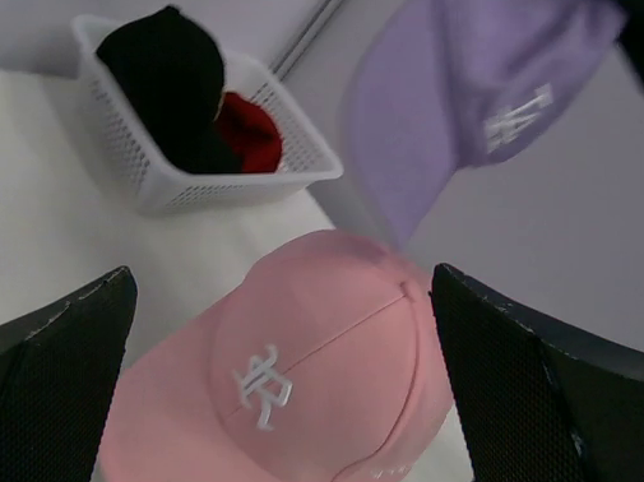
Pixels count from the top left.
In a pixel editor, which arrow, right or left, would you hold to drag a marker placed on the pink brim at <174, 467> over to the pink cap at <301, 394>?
Right.
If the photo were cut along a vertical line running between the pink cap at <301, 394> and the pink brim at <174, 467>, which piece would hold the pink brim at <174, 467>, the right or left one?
Left.
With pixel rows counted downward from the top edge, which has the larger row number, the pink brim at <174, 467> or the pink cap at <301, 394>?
The pink brim.
